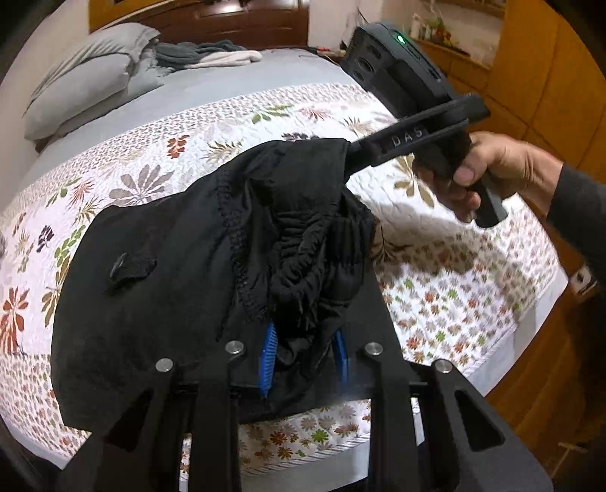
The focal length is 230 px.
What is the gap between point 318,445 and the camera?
0.468ft

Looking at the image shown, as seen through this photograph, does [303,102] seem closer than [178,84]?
Yes

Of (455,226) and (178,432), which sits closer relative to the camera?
(178,432)

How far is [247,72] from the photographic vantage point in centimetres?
76.0

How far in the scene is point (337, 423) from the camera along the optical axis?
6.03 inches

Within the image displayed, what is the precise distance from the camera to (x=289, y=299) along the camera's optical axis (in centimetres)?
11.0

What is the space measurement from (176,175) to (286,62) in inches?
38.07

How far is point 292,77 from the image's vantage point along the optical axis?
0.69m

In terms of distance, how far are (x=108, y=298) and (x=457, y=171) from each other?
0.34 metres

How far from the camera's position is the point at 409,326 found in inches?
7.91

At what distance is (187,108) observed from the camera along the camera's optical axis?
540mm

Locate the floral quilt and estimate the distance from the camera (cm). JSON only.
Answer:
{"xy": [159, 166], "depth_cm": 37.8}

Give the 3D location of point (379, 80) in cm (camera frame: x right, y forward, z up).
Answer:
(6.4, 15.4, 14.5)

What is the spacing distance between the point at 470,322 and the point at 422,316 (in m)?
0.07

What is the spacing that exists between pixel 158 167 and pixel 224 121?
19.2cm

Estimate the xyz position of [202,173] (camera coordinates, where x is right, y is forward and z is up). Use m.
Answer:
(-0.168, 0.348, 0.127)

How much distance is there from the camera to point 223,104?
0.54m

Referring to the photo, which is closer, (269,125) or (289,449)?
(289,449)
